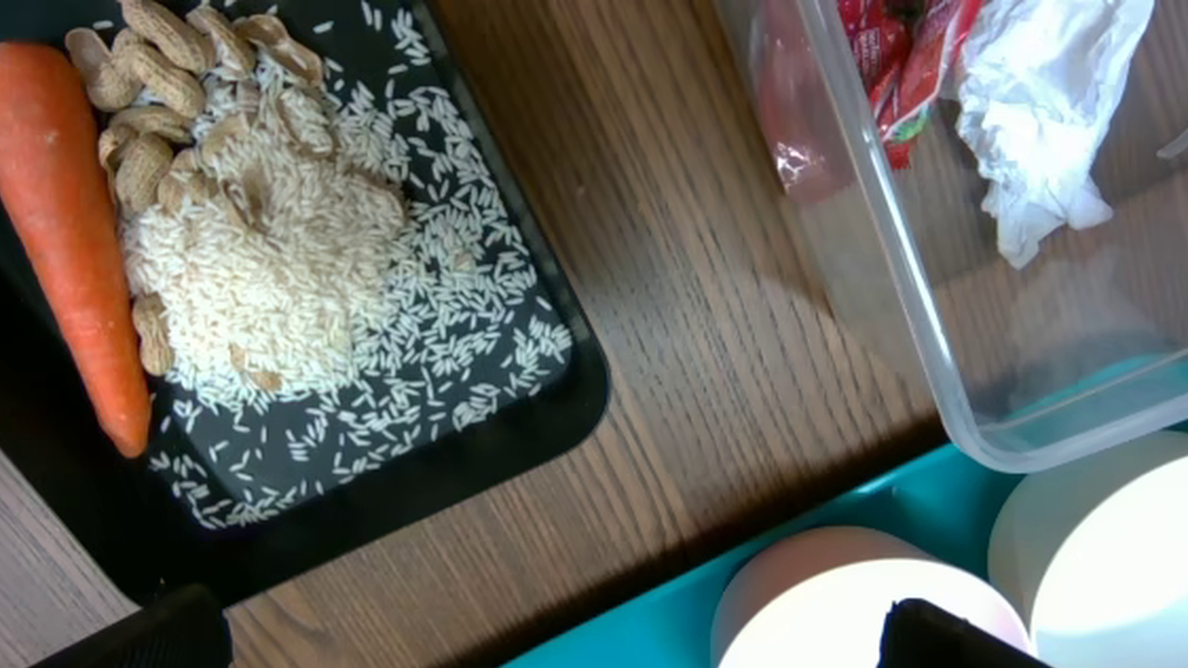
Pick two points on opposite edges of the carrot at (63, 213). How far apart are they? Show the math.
Actual size ≈ 13.3 cm
Endpoints: (7, 44), (143, 451)
Size in the image = sqrt((143 - 7)^2 + (451 - 44)^2) = 429 px
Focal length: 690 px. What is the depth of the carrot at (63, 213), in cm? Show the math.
Depth = focal length * actual size / size in the image = 690 * 13.3 / 429 = 21.4 cm
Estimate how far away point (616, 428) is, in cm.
26.9
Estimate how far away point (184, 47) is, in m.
0.209
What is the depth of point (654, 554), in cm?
28.8
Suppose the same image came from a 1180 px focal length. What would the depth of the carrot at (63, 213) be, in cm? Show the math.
Depth = focal length * actual size / size in the image = 1180 * 13.3 / 429 = 36.6 cm
